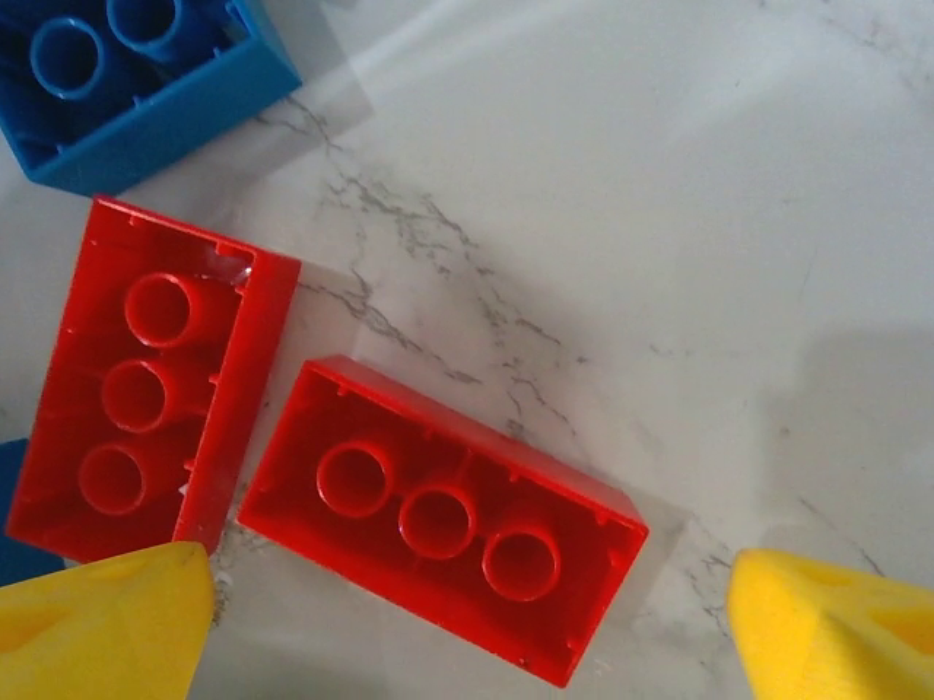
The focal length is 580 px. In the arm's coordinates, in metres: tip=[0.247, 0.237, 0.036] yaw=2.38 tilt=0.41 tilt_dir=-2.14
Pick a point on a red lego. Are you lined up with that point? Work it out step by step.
Red lego: pixel (435, 511)
Going straight down, the gripper lands at: (472, 566)
Offset right in the picture ≈ -0.007 m
Offset up in the picture ≈ 0.007 m
Picture right, in the arm's axes = (cos(yaw), sin(yaw)) = (cos(2.38), sin(2.38)) = (-0.724, 0.690)
Picture up, in the arm's axes = (-sin(yaw), cos(yaw)) = (-0.690, -0.724)
Move = offset right × picture right + offset up × picture up = -0.007 × (-0.724, 0.690) + 0.007 × (-0.690, -0.724) = (0.000, -0.010) m
Target = tip + move = (0.247, 0.237) + (0.000, -0.010) = (0.247, 0.227) m
Distance to move = √(0.000² + (-0.010)²) = 0.010 m
Lined up (within 0.02 m)? 0.010 < 0.02, so yes
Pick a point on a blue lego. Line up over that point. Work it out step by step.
Blue lego: pixel (118, 86)
Going straight down, the gripper lands at: (472, 566)
Offset right in the picture ≈ -0.061 m
Offset up in the picture ≈ 0.083 m
Picture right, in the arm's axes = (cos(yaw), sin(yaw)) = (cos(2.38), sin(2.38)) = (-0.724, 0.690)
Picture up, in the arm's axes = (-sin(yaw), cos(yaw)) = (-0.690, -0.724)
Move = offset right × picture right + offset up × picture up = -0.061 × (-0.724, 0.690) + 0.083 × (-0.690, -0.724) = (-0.013, -0.102) m
Target = tip + move = (0.247, 0.237) + (-0.013, -0.102) = (0.234, 0.135) m
Distance to move = √((-0.013)² + (-0.102)²) = 0.103 m
Lined up to begin with (within 0.02 m)? 0.103 ≥ 0.02, so no
